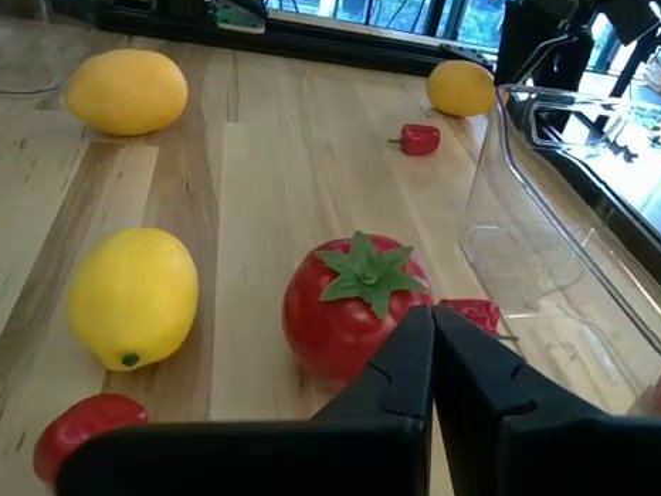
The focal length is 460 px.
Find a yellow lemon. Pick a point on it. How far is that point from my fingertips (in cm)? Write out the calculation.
Where the fingertips would meet: pixel (440, 325), depth: about 10.9 cm
Yellow lemon: pixel (132, 292), depth: about 18.6 cm
Forward = object depth - fingertip depth = 18.6 - 10.9 = 7.7 cm
Right of the fingertips: about -11.7 cm
Down from the fingertips: about 0.0 cm
Distance = sqrt(forward^2 + right^2 + down^2) = sqrt(7.7^2 + (-11.7)^2 + 0.0^2) = 14.0 cm
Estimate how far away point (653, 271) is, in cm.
35.7
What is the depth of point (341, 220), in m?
0.323
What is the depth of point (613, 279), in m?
0.345
